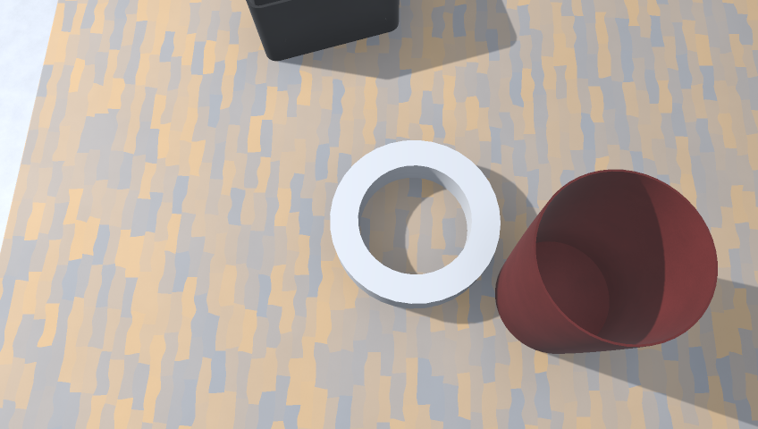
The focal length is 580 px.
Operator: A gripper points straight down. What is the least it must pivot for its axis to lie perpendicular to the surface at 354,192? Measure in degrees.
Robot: ~0°.
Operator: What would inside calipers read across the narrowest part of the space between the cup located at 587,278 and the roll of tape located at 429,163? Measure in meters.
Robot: ~0.009m.
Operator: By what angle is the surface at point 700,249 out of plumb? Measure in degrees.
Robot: ~1°.
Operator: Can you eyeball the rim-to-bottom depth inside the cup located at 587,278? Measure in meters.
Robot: ~0.124m.
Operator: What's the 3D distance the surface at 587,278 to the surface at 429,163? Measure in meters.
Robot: ~0.133m.
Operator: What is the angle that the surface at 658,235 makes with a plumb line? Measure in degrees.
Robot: ~2°.
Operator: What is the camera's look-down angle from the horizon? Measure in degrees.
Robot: ~73°.
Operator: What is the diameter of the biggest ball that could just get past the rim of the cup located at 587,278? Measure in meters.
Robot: ~0.083m.
